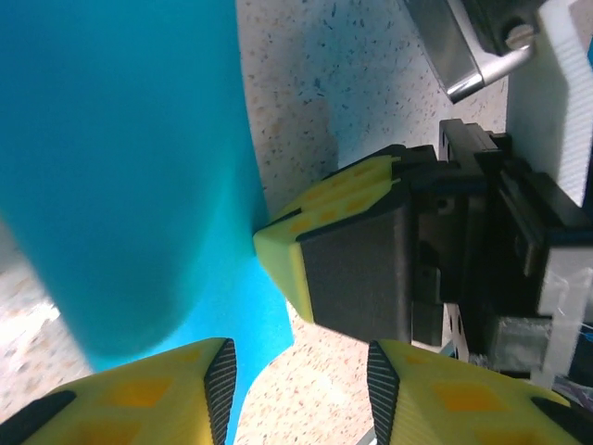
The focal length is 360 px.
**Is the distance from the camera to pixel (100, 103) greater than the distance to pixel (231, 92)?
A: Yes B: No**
B

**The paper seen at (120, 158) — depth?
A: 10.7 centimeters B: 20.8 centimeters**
A

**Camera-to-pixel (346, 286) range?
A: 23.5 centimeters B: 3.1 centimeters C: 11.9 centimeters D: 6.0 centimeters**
C

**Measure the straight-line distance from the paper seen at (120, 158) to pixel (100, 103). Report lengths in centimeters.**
1.6 centimeters

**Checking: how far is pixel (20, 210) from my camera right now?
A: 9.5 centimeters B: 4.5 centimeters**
A

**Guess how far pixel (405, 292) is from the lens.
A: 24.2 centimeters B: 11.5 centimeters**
B

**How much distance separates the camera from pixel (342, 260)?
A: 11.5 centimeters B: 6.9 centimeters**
A

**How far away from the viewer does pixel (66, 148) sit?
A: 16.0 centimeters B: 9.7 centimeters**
B

